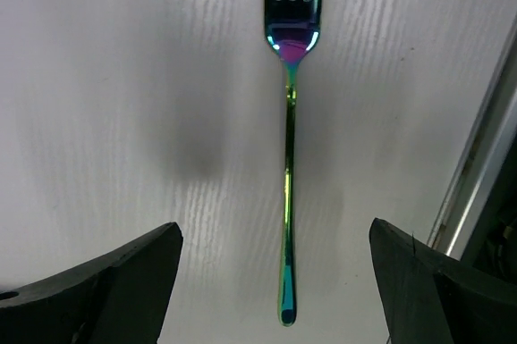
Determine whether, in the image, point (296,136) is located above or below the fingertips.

Above.

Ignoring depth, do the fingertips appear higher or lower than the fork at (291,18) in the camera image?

Lower.

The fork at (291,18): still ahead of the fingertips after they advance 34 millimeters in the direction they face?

Yep.

